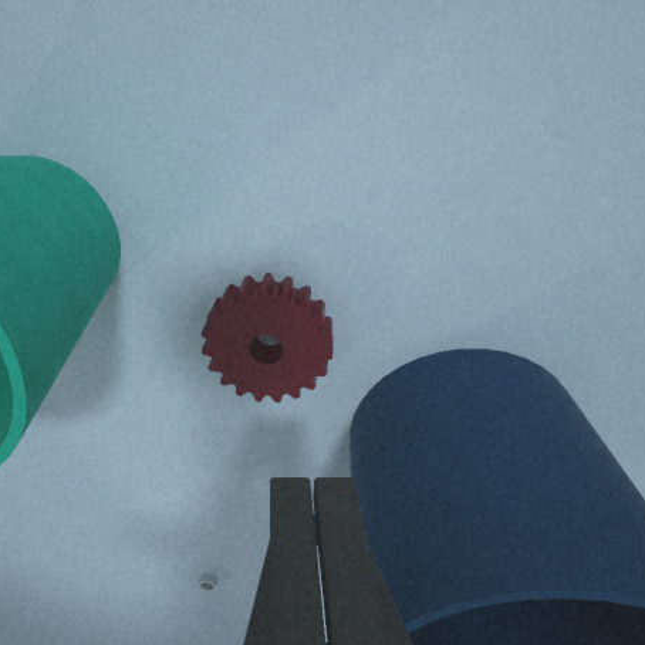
Question: Determine how far the end effector tips are from the mug at (520,524). (in mm) Roughly is fine.
Answer: about 49 millimetres

Question: Please estimate the fingertips' distance from the gear. (in mm) Roughly is fine.
Answer: about 64 millimetres

Question: Straight-line distance, gripper fingertips to the nut? (in mm) Roughly is fine.
Answer: about 178 millimetres

